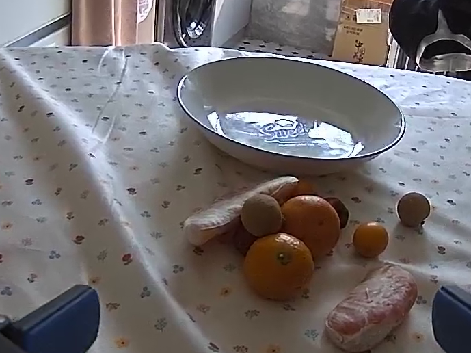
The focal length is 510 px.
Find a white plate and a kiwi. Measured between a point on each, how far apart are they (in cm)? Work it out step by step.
White plate: at (206, 85), depth: about 48.3 cm
Kiwi: at (260, 213), depth: about 30.7 cm
Gap across the image: about 12.0 cm
Depth gap = 48.3 - 30.7 = 17.6 cm
Straight-line distance = sqrt(gap across the image^2 + depth gap^2) = sqrt(12.0^2 + 17.6^2) = 21.3 cm
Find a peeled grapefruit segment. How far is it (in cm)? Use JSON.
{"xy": [371, 307], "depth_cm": 27.9}
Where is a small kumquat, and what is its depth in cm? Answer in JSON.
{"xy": [370, 239], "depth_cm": 33.9}
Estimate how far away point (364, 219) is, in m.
0.38
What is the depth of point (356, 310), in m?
0.28
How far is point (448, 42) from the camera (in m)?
1.31
